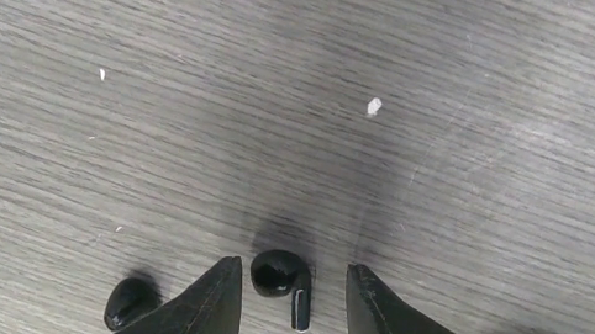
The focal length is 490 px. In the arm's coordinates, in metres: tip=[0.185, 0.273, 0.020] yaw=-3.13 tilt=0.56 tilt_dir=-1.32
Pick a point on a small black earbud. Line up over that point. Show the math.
Small black earbud: at (280, 271)
Spot straight below the gripper: (292, 277)
Error right in the image ≈ -0.004 m
Error up in the image ≈ 0.002 m
Image right, in the arm's axes = (cos(yaw), sin(yaw)) = (cos(-3.13), sin(-3.13)) = (-1.000, -0.012)
Image up, in the arm's axes = (-sin(yaw), cos(yaw)) = (0.012, -1.000)
Move = error right * image right + error up * image up = -0.004 * (-1.000, -0.012) + 0.002 * (0.012, -1.000) = (0.004, -0.002) m
Target = tip + move = (0.185, 0.273) + (0.004, -0.002) = (0.189, 0.271) m
Distance to move = sqrt(0.004^2 + (-0.002)^2) = 0.004 m
Lined up before moving (within 0.02 m)? 0.004 < 0.02, so yes
